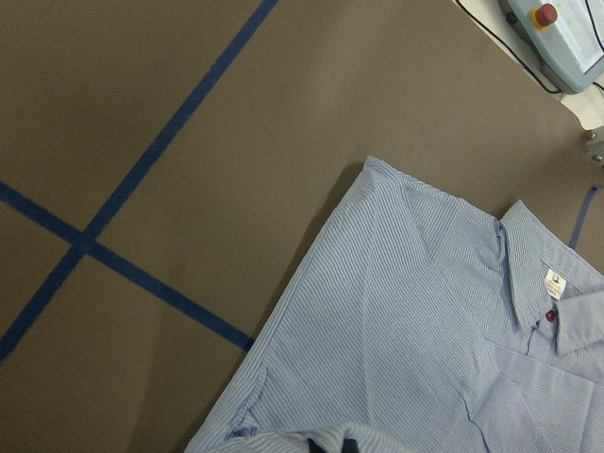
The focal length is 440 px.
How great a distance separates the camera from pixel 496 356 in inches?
15.96

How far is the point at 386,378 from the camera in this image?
35.7 centimetres

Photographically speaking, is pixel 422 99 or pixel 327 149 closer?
pixel 327 149

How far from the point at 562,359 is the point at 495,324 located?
0.09m

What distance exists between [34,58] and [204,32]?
0.12 meters

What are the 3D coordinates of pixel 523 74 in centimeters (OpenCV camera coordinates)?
(24.6, -17.3, 48.7)

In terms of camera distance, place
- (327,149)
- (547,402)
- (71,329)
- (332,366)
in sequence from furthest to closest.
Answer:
(547,402), (327,149), (332,366), (71,329)

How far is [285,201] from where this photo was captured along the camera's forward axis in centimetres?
35.1

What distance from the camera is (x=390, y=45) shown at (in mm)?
419

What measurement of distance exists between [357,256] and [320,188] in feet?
0.21

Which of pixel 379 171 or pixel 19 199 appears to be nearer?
pixel 19 199

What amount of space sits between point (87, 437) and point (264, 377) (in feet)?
0.39

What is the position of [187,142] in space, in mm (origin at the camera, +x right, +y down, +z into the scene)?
(-86, -65, 327)

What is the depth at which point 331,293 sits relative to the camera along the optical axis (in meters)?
0.35

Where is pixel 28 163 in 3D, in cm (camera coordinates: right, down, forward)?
(-17.7, -4.2, 28.4)

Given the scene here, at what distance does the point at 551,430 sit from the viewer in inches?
16.42

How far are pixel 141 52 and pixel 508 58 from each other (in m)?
0.38

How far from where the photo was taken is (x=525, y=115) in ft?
1.57

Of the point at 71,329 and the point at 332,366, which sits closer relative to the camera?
the point at 71,329

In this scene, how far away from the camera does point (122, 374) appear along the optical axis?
0.28m

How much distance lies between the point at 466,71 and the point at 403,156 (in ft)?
0.43

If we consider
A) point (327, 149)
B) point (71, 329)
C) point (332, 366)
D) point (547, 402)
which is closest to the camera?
point (71, 329)

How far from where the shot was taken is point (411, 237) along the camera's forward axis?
39.3cm
